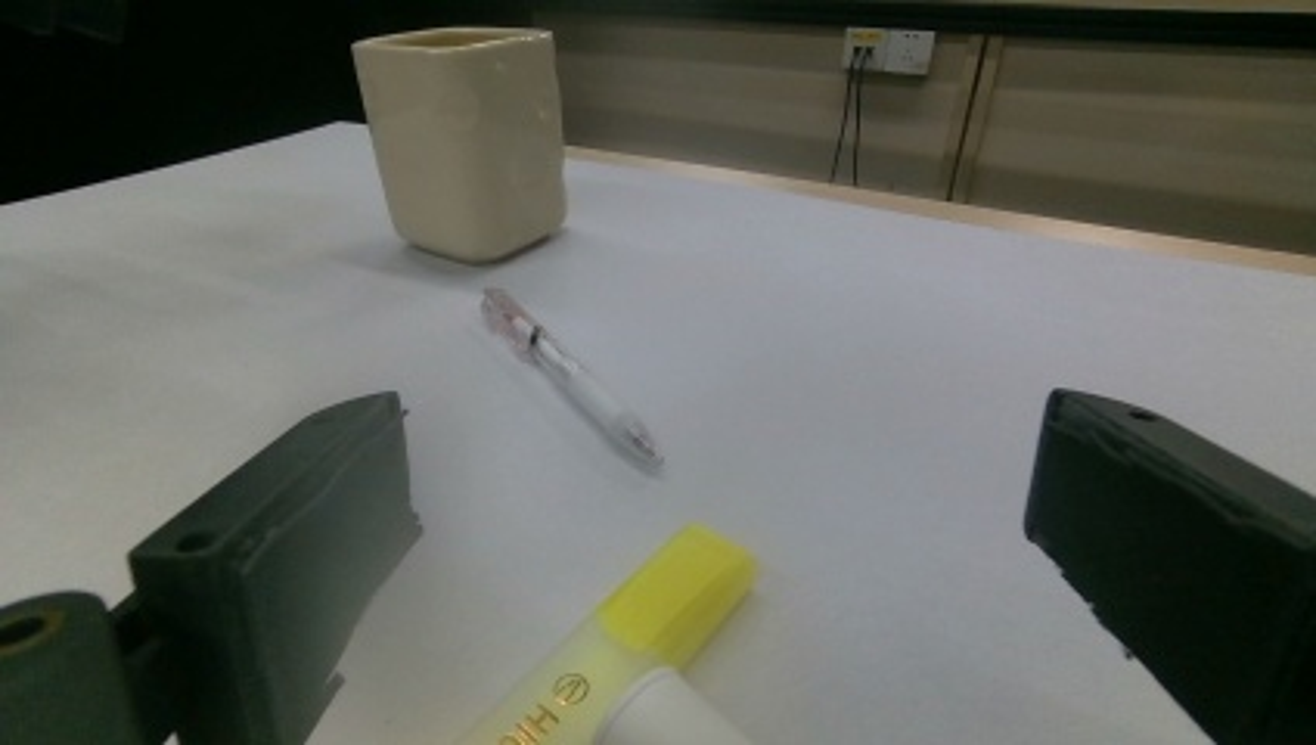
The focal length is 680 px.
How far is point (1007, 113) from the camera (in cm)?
133.9
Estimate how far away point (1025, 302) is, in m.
0.32
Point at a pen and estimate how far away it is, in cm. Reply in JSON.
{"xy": [535, 349], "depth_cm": 27.8}
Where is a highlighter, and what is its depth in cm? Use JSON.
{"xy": [606, 693], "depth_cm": 14.0}
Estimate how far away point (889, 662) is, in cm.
16.1
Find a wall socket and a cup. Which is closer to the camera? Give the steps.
Wall socket: at (889, 45), depth ≈ 134.1 cm
Cup: at (457, 85), depth ≈ 31.2 cm
Comparison: 31.2 < 134.1
Closer: cup
